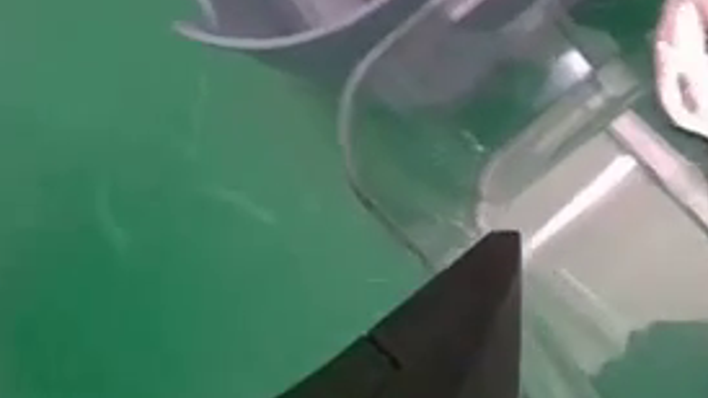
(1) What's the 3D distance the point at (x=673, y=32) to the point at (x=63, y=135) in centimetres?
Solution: 25.5 centimetres
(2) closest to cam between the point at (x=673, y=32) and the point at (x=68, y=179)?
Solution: The point at (x=673, y=32)
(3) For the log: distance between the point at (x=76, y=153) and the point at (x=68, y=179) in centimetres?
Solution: 1.1 centimetres
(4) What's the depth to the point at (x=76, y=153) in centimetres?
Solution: 37.8 centimetres
